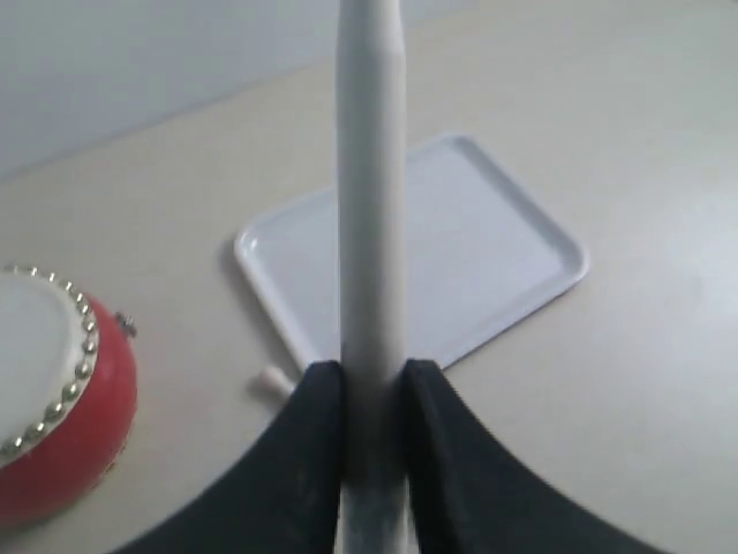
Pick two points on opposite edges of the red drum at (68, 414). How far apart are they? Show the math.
Real size ~ 13.4 cm
Edge pixels: (68, 282), (68, 506)
Apparent size = 506 - 282 = 224 px
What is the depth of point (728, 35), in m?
0.711
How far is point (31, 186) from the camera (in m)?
0.510
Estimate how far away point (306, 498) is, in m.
0.071
